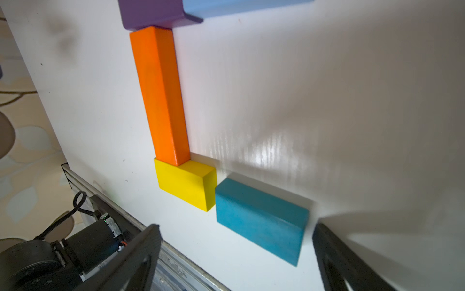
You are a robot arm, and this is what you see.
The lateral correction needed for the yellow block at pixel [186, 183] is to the left.
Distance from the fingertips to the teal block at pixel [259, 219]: 0.018 meters.
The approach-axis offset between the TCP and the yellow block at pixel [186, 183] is 0.039 meters.
